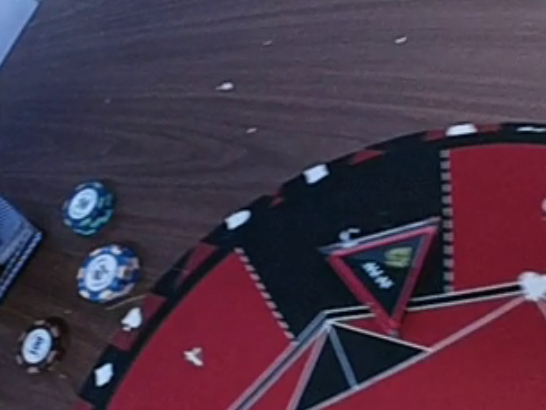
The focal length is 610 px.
Answer this for the image: the point at <537, 391> closer to the camera than the point at <425, 301>? (yes/no)
Answer: Yes
Roughly how far is the point at <537, 391> from the point at <83, 341> in the actual scene? Report lengths in millimetres. Digits only.
Answer: 290
How far away does the point at <83, 341> sit from the point where this was shot? Report lengths in millimetres. Digits only.
Answer: 398
Now find how far the point at <119, 292> is from the point at <219, 314>. Report lengths in millimetres. Digits only.
Answer: 79
What's the depth of the point at <219, 314> in this frame? Report lengths in millimetres. Digits only.
Answer: 361
How far away does the point at <119, 292> sit from the point where this was shot? Report lengths in millimetres. Digits only.
Answer: 396
